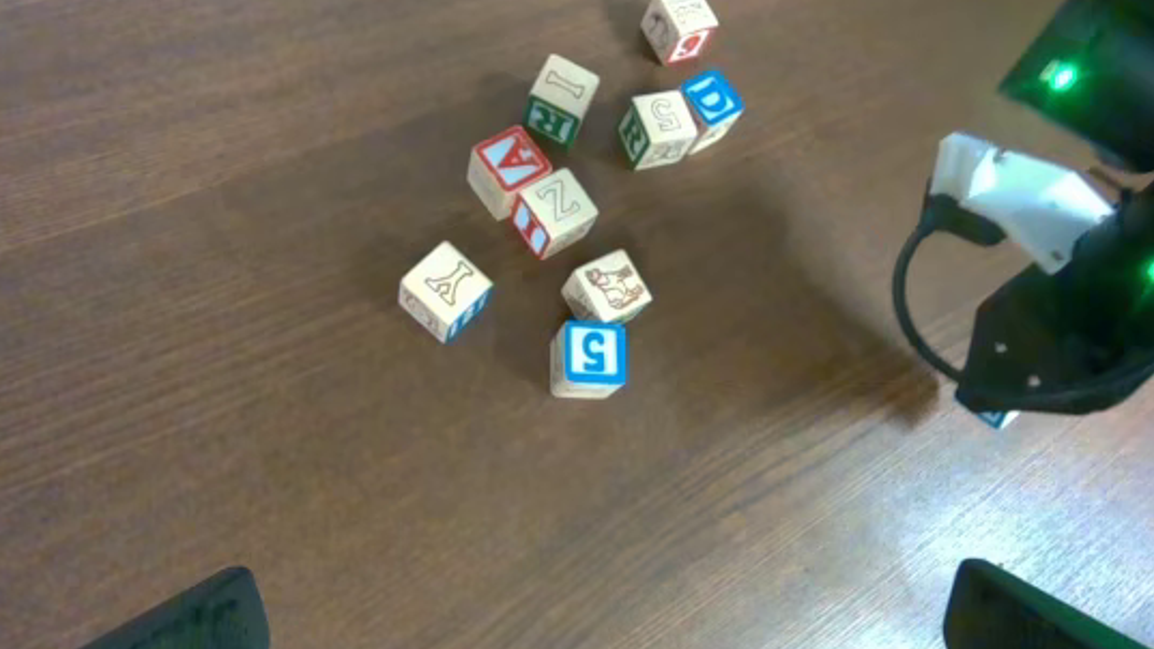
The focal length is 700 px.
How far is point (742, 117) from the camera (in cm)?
43.8
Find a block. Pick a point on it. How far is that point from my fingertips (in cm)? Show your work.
Where the fingertips would meet: pixel (602, 603), depth ≈ 9.5 cm
Block: pixel (443, 289), depth ≈ 31.8 cm
Forward = object depth - fingertip depth = 31.8 - 9.5 = 22.3 cm
Right of the fingertips ≈ -7.5 cm
Down from the fingertips ≈ -6.4 cm
Straight-line distance = sqrt(forward^2 + right^2 + down^2) = sqrt(22.3^2 + (-7.5)^2 + (-6.4)^2) = 24.4 cm
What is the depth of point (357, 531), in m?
0.31
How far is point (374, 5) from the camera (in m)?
0.39
